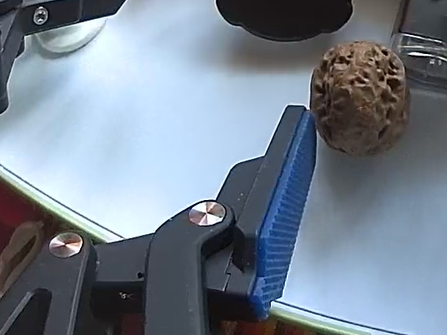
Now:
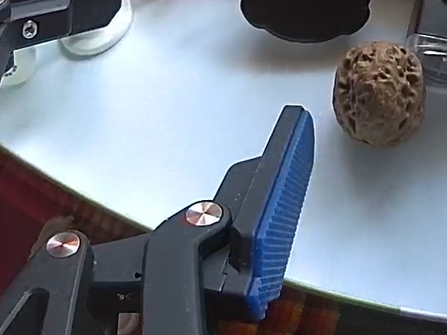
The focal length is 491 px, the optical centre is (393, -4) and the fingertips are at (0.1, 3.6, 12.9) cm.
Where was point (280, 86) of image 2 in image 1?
[257, 87]
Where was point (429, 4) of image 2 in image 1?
[416, 0]
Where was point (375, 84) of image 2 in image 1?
[352, 89]
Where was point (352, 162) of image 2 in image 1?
[331, 171]
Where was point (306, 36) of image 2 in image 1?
[284, 33]
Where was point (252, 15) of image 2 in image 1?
[227, 11]
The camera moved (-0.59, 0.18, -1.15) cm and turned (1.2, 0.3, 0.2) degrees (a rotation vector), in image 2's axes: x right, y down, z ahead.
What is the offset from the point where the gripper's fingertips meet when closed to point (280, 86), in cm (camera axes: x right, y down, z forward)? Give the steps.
Match in image 1: (257, 87)
Lens distortion: too large to triangulate
Estimated depth ≈ 15.8 cm
Right of the camera = (x − centre x) × depth ÷ focal length = (280 − 393) × 15.8 ÷ 491 = -3.6 cm
Down from the camera = (y − centre y) × depth ÷ focal length = (86 − (-4)) × 15.8 ÷ 491 = 2.9 cm
Offset = (right, down, depth) − fingertips = (-3.6, 2.9, 15.8) − (0.1, 3.6, 12.9) = (-3.7, -0.7, 2.9) cm
Is that point where the fingertips would close? no
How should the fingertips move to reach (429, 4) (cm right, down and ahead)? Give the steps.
Match in image 1: (416, 0)
Lens distortion: small
With the camera's turn undone = (416, 0) rotated by (-1.2, -0.3, -0.2) degrees = (413, 10)
Shift in x = 413 − 429 = -16 px
Pixels from centre = 413 − 393 = 20 px
Depth = (focal length × move right − pixels from centre × move ahead) ÷ shift = (491 × (-0.59) − 20 × (-1.15)) ÷ (-16) = (-289.69 − (-23)) ÷ (-16) = -266.69 ÷ (-16) = 16.7 cm
Right of the camera = (x − centre x) × depth ÷ focal length = (429 − 393) × 16.7 ÷ 491 = 1.2 cm
Down from the camera = (y − centre y) × depth ÷ focal length = (4 − (-4)) × 16.7 ÷ 491 = 0.3 cm
Offset = (right, down, depth) − fingertips = (1.2, 0.3, 16.7) − (0.1, 3.6, 12.9) = (1.1, -3.3, 3.8) cm
Is that point where the fingertips would close? no
